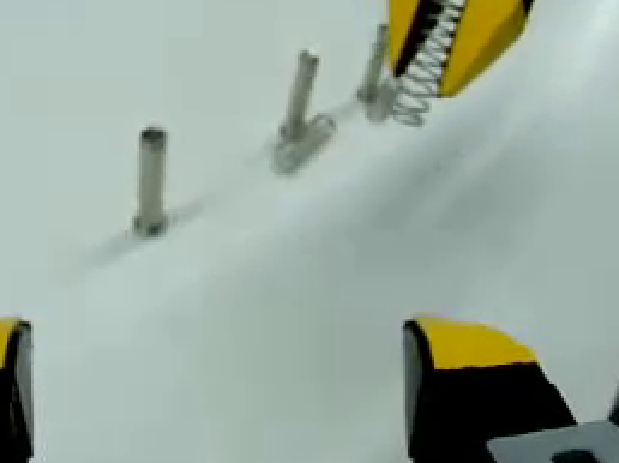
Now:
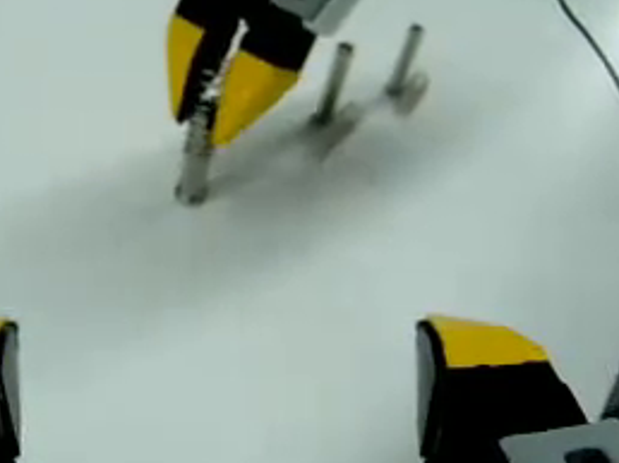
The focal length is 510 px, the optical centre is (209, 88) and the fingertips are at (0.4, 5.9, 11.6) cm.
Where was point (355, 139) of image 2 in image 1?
[329, 150]
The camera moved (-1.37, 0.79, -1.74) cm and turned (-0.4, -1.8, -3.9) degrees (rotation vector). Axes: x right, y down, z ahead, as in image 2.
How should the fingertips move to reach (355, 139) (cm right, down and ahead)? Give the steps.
Match in image 1: (329, 150)
Lens distortion: small
Corrected for the turn = (329, 150) rotated by (0.4, 1.8, 3.9) degrees = (341, 155)
Shift in y = 155 − 139 = 16 px
Pixels from centre = 155 − 88 = 67 px
Depth = (focal length × move down − pixels from centre × move ahead) / shift = (510 × 0.79 − 67 × (-1.74)) / 16 = (402.9 − (-116.58)) / 16 = 519.48 / 16 = 32.5 cm
Right of the camera ≈ 9.6 cm
Down from the camera ≈ 3.3 cm
From the fingertips = (right, down, depth) − fingertips = (9.6, 3.3, 32.5) − (0.4, 5.9, 11.6) = (9.2, -2.6, 20.9) cm
Would closing now pinch that exact spot? no
